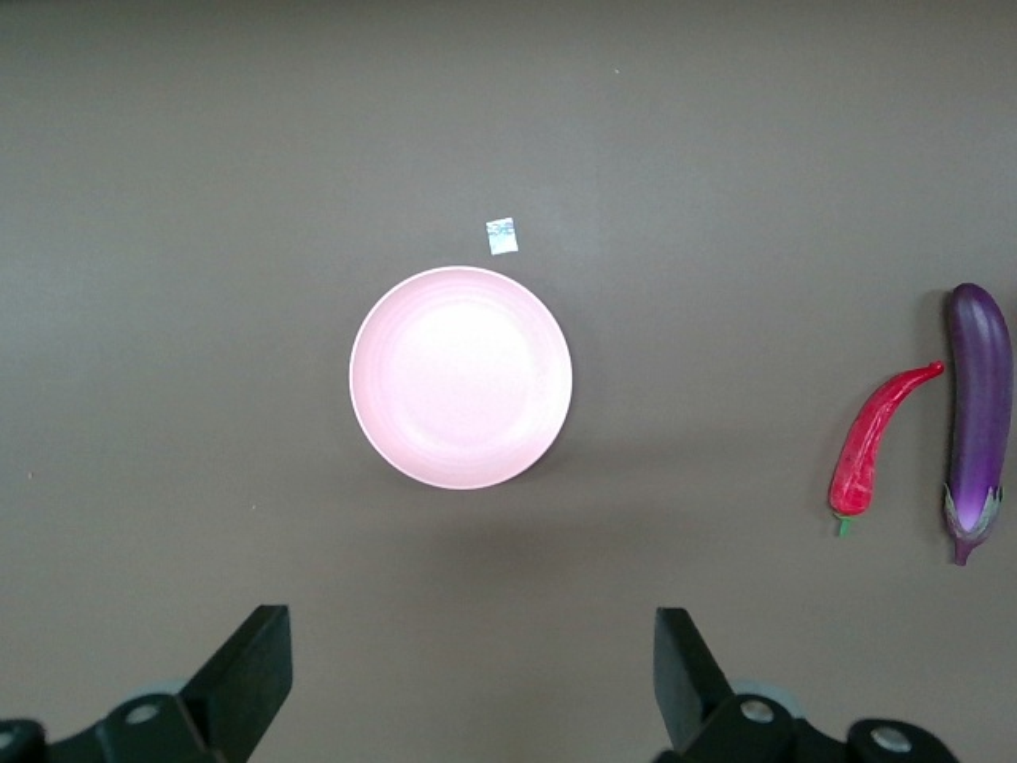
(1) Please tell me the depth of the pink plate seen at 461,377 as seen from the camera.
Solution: 56.5 cm.
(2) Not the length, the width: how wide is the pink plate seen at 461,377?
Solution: 19.8 cm.
